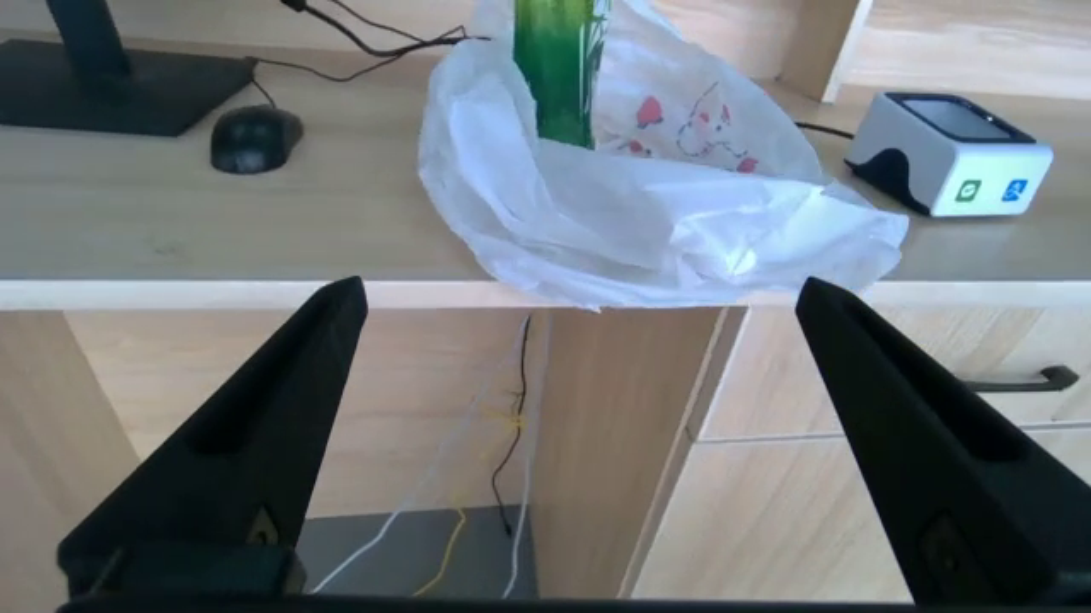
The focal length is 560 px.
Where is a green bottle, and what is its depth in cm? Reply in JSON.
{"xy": [548, 28], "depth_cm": 33.9}
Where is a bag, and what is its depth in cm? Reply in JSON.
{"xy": [691, 130], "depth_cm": 44.0}
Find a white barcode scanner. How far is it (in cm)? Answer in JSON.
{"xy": [941, 154], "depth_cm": 40.6}
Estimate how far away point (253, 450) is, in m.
0.080
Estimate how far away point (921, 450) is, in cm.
8.7
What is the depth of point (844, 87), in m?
0.746
